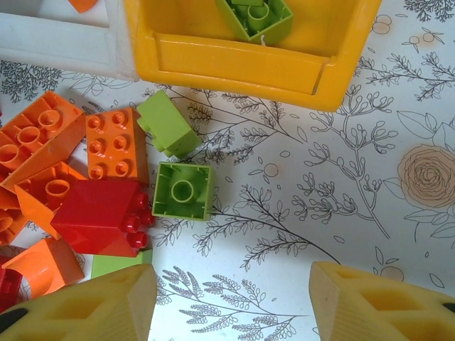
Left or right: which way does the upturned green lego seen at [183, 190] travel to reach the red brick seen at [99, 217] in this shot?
left
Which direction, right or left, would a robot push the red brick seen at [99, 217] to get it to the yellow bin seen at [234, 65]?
right
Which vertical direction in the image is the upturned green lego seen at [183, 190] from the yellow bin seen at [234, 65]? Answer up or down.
down
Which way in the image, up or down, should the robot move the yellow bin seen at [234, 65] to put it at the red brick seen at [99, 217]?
down
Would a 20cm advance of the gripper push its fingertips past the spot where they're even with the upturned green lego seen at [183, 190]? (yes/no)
yes
